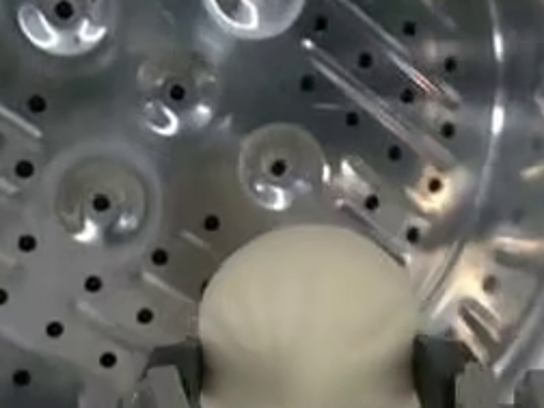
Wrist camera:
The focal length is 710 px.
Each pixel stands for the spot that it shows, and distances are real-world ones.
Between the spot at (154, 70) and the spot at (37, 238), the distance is 7.9 centimeters.
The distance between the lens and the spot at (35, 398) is 28.3 centimeters.
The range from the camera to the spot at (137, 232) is 28.4 centimeters.
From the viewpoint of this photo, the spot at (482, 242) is 29.4 centimeters away.
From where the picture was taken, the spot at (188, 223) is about 28.8 centimeters away.
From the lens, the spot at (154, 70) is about 27.4 centimeters away.
